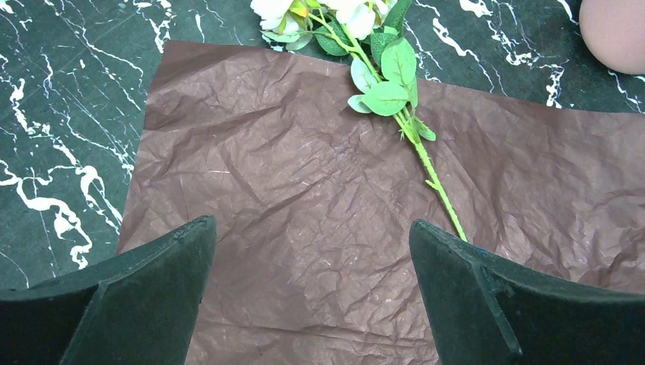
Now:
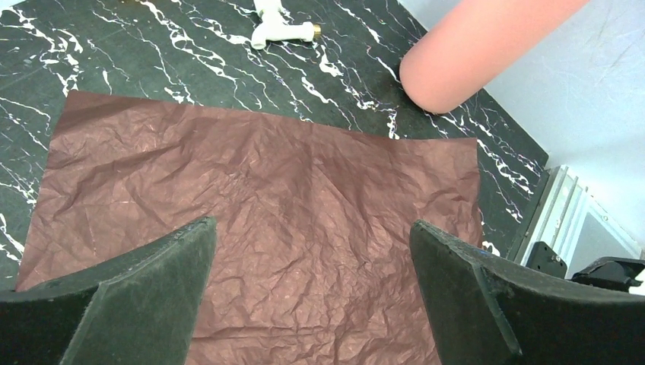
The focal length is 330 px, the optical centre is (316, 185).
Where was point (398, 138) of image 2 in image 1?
[561, 107]
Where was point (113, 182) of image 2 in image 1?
[208, 148]
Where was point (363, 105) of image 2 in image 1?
[514, 59]
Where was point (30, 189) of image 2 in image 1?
[125, 153]
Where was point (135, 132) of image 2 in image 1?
[233, 89]
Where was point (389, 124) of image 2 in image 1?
[550, 87]
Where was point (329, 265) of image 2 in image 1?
hidden
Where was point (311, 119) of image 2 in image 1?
[440, 78]
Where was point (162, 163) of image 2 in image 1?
[260, 128]
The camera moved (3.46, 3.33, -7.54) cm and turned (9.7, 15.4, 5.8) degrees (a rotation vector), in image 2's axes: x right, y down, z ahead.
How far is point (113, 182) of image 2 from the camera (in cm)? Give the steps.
Same point in image 1: (208, 148)
Lens distortion: small
Without the rotation = (208, 148) rotated by (-9.7, -15.4, -5.8) degrees = (97, 221)
Shift in y = 221 - 182 = 39 px
Pixels from centre = 221 - 185 = 36 px
Depth = (focal length × move down - pixels from centre × move ahead) / shift = (330 × 3.33 - 36 × (-7.54)) / 39 = (1098.9 - (-271.44)) / 39 = 1370.34 / 39 = 35.1 cm
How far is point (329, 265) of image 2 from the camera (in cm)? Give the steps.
Same point in image 1: hidden, so can't triangulate
Estimated depth ≈ 41.5 cm
